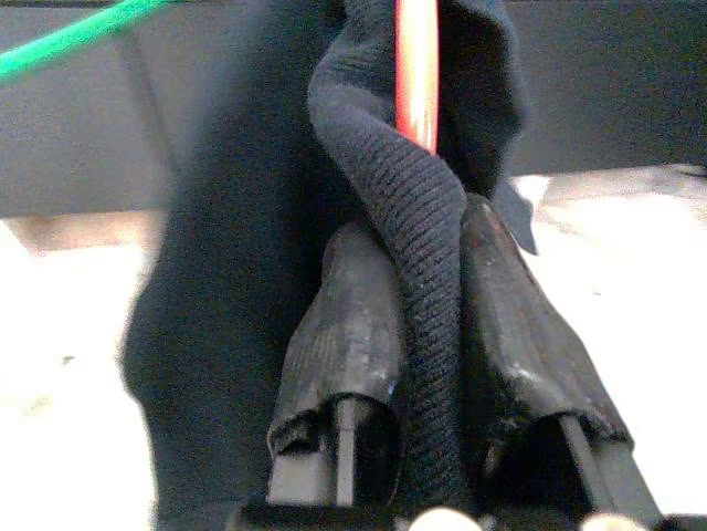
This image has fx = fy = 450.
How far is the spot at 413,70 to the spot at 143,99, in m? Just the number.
0.578
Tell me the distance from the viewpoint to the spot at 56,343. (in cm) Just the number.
79.3
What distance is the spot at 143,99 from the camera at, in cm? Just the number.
55.6
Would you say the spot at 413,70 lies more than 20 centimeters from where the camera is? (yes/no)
No
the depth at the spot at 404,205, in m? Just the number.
0.064
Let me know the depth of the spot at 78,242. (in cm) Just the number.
91.2
